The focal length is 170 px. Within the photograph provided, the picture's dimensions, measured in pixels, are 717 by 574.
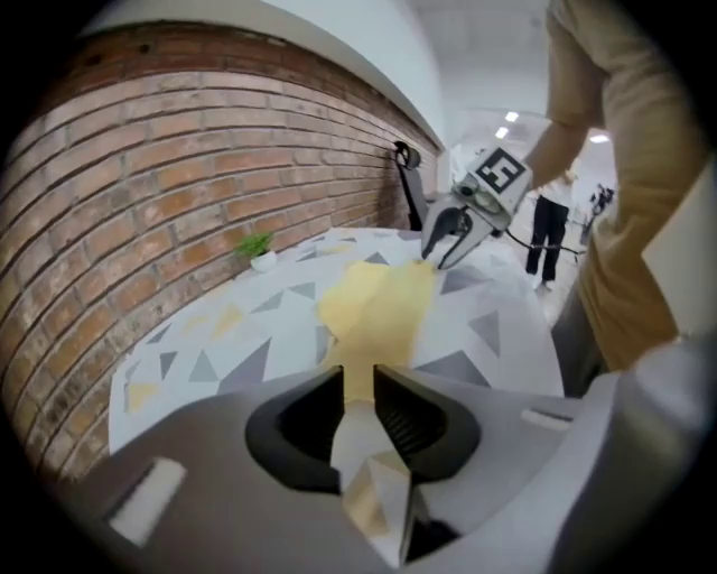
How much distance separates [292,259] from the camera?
16.47 inches

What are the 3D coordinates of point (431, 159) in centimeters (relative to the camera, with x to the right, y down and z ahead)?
(87.7, -156.7, 173.2)

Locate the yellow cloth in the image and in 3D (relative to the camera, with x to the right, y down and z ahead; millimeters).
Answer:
[375,309], at (19, 34, 224)

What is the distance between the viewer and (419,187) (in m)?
1.015

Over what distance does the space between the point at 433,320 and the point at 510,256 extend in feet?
0.992

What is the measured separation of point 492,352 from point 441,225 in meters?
0.204

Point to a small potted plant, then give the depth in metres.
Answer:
[259, 252], 0.353 metres

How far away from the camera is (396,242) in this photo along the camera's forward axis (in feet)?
1.439

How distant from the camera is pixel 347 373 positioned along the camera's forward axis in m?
0.151

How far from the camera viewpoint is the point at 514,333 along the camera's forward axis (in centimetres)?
15.7

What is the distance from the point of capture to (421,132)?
4.235 feet

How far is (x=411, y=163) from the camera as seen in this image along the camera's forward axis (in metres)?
0.823

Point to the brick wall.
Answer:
(168, 168)

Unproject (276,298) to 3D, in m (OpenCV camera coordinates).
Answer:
(-0.150, 0.025, 0.276)

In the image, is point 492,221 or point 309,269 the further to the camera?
point 309,269

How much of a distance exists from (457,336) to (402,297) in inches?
3.66

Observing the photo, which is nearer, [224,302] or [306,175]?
[224,302]

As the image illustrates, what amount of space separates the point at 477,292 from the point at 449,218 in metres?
0.128

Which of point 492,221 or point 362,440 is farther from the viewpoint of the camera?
point 492,221

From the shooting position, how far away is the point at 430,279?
27.4 cm
